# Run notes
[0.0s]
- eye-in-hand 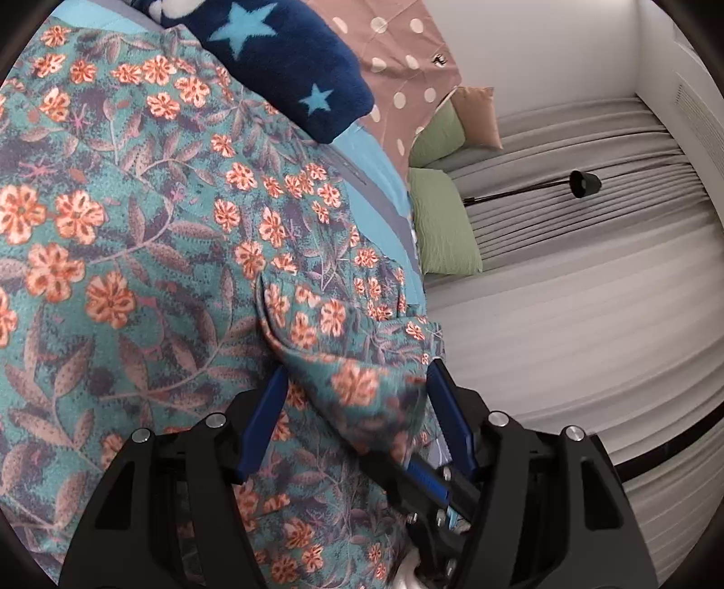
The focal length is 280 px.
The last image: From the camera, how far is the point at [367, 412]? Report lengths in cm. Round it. 12 centimetres
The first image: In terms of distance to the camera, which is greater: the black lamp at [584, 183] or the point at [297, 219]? The black lamp at [584, 183]
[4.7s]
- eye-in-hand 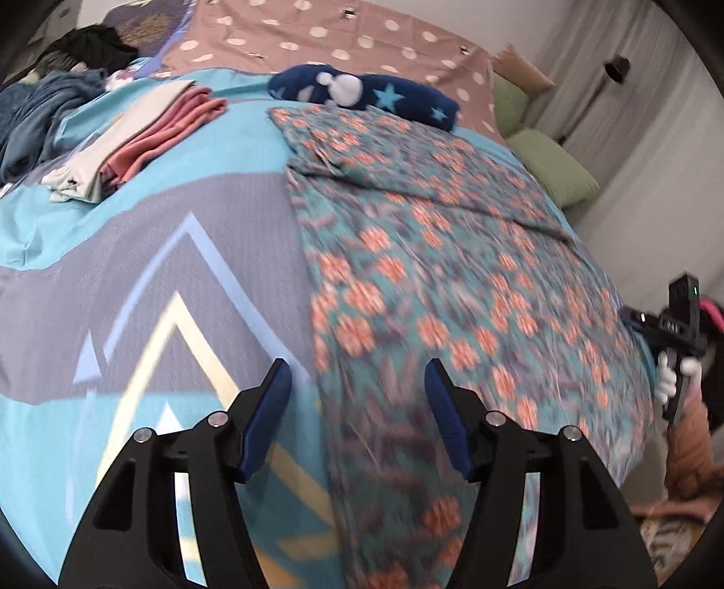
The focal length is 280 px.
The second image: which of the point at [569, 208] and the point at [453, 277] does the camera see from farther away The point at [569, 208]
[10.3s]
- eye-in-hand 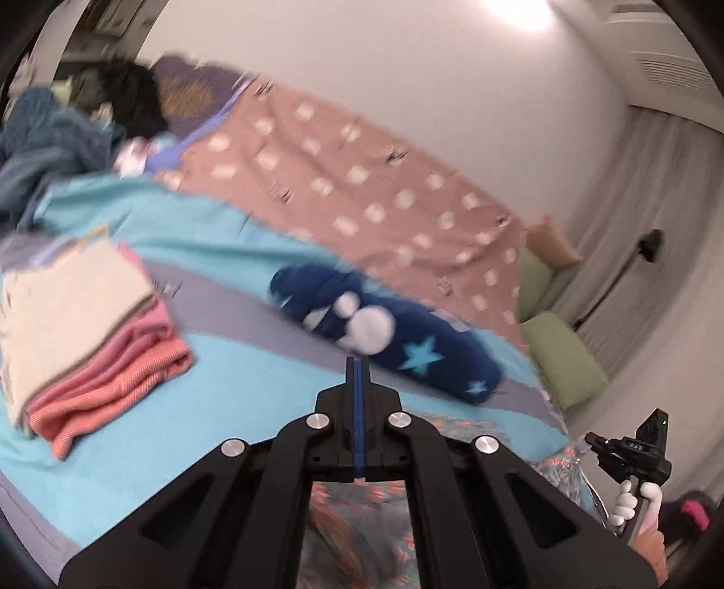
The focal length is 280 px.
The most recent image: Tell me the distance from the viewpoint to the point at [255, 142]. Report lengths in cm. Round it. 80 centimetres
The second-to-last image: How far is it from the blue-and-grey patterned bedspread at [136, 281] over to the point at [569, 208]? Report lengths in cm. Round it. 157 centimetres
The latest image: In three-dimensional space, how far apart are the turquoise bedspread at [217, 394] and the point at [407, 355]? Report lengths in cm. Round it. 24 centimetres
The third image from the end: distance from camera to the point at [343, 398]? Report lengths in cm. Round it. 12 centimetres
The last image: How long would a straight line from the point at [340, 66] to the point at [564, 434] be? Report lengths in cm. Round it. 155 centimetres
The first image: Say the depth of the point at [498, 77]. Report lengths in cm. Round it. 99 centimetres
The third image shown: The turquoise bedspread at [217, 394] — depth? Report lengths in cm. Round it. 21 centimetres
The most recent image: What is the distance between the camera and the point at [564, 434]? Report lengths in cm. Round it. 55 centimetres
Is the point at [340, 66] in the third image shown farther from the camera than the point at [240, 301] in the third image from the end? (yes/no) Yes
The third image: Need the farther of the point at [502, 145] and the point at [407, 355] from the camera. The point at [502, 145]
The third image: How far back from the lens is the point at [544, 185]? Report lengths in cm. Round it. 125 centimetres
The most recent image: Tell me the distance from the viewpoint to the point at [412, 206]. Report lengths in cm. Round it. 103 centimetres
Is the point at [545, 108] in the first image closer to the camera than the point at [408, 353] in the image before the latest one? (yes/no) No
